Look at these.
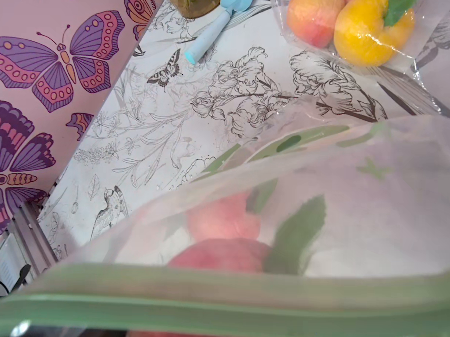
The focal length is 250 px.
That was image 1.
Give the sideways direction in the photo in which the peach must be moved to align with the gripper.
Left

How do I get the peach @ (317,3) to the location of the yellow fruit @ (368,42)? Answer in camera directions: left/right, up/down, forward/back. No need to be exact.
0.04 metres right / 0.06 metres down / 0.03 metres back

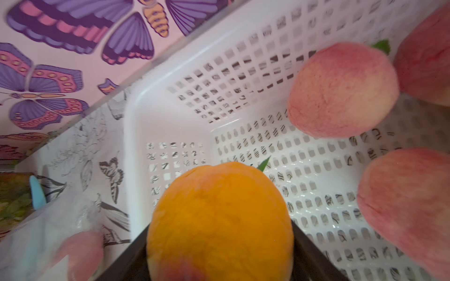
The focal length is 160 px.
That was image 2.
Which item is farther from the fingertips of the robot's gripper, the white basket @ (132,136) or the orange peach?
The white basket

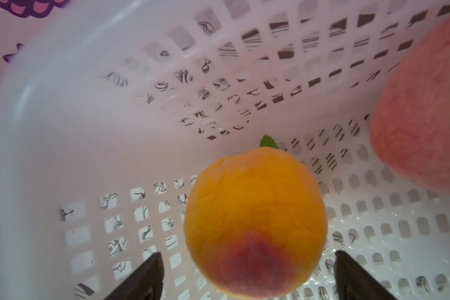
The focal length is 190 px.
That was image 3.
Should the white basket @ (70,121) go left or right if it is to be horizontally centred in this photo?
Right

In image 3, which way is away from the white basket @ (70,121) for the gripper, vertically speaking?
Down

